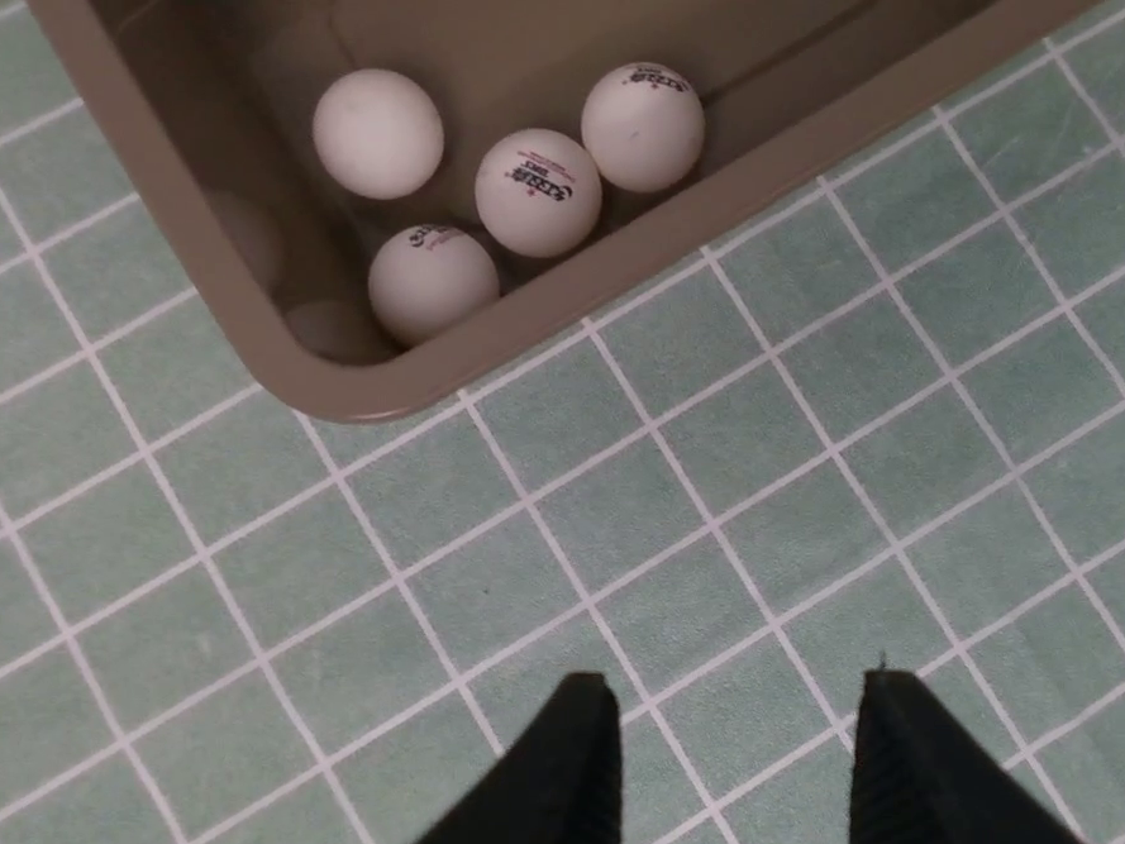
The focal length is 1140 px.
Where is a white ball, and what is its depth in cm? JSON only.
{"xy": [376, 122], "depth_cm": 35.4}
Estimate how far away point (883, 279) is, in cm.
39.3
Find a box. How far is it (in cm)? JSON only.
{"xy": [201, 74], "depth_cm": 35.6}
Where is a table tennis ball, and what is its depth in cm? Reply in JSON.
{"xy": [640, 111], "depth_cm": 35.5}
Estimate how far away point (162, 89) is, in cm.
31.0
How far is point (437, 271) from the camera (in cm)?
34.6
